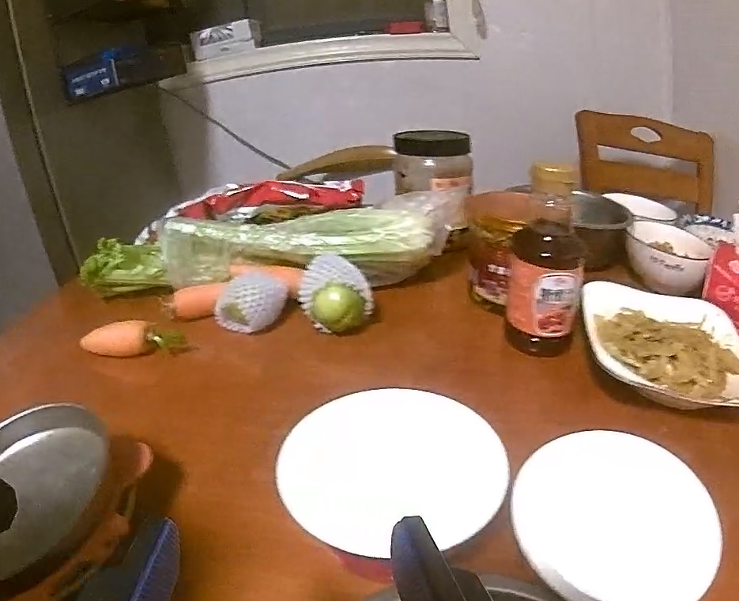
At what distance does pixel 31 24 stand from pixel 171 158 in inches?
27.65

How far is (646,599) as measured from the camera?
151 mm

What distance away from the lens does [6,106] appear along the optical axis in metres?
0.69

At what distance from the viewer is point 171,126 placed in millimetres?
1356

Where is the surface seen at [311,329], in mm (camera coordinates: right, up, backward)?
(-53, -26, -440)

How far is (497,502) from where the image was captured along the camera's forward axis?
197 mm

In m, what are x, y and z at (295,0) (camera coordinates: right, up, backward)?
(-0.172, 0.913, -1.254)

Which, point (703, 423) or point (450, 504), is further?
point (703, 423)

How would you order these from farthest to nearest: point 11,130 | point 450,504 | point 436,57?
point 436,57 → point 11,130 → point 450,504

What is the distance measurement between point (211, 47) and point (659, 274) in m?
1.30

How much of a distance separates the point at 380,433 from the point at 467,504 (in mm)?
70

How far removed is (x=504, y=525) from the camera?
0.804 ft

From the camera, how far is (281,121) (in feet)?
4.50

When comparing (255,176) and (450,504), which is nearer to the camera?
(450,504)

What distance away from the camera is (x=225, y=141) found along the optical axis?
1.39 meters

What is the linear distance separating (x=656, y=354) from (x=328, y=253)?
30.0 cm

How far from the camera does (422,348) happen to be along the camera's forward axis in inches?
15.97

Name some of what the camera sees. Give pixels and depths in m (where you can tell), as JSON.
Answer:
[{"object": "smaller round white plate", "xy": [615, 524], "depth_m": 0.203}, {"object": "larger round white plate", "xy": [394, 469], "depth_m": 0.239}, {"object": "red bowl", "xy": [366, 564]}]
